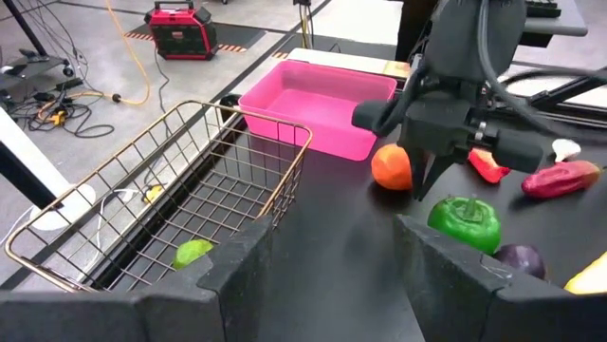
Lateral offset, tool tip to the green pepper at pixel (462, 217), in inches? It comes to 6.5in right.
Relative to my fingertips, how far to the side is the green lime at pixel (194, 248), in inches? It's 5.8in left.
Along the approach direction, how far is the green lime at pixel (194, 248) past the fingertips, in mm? 226mm forward.
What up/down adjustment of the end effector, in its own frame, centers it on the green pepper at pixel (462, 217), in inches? It's 4.2in down.
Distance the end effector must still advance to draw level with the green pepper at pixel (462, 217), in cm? About 21.1cm.
